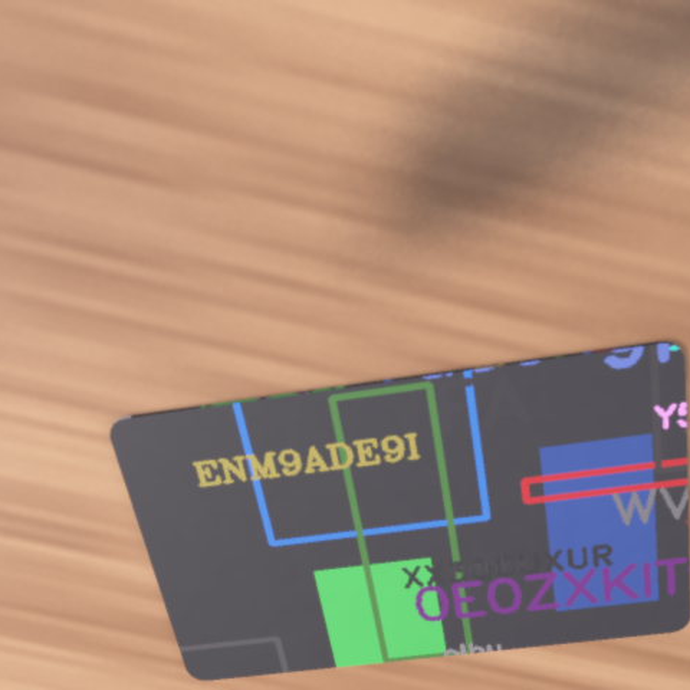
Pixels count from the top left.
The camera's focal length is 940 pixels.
### pointing at the spot at <38, 315>: required horizontal and vertical move
No need to be exact. Say it as you would aloud.
Five centimetres to the left, then one centimetre up

### What's the left-right separation from the fingertips to the spot at <601, 327>? No need to be exact. Say it as you would aloud.
Three centimetres to the right

### How much more must the gripper move forward for its fingers to be level with the spot at <667, 25>? No need to be exact. Say it as you would aloud.
Six centimetres

